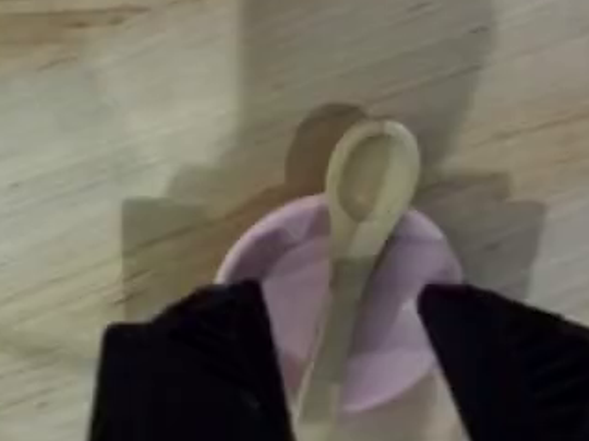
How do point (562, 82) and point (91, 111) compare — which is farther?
point (562, 82)

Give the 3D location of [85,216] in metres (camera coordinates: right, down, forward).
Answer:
(-0.064, -0.001, 0.201)

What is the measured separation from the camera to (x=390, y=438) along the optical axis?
25.2cm

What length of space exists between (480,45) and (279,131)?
0.061 meters

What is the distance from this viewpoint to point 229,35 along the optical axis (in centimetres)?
19.0

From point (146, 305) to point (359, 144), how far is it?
0.278ft

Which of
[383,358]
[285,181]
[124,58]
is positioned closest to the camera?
[124,58]

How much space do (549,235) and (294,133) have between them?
0.091 m

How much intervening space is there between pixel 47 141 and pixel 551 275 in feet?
0.551

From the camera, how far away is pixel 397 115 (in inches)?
8.15

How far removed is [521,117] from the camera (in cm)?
21.4

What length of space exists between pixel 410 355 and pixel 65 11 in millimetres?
151

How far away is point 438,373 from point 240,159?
105 mm

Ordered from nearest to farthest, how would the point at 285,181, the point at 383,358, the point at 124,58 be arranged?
the point at 124,58 → the point at 285,181 → the point at 383,358

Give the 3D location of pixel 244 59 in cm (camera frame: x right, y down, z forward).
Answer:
(-1.5, -4.5, 19.3)

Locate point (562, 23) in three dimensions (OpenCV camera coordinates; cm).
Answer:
(7.4, -5.5, 20.6)

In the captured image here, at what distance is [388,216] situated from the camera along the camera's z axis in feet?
0.651

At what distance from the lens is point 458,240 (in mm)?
226

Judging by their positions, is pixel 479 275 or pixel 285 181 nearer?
pixel 285 181

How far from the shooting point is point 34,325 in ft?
0.691

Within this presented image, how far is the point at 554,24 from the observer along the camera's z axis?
206 millimetres

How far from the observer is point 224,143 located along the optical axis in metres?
0.200

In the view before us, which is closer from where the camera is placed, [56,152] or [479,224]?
[56,152]
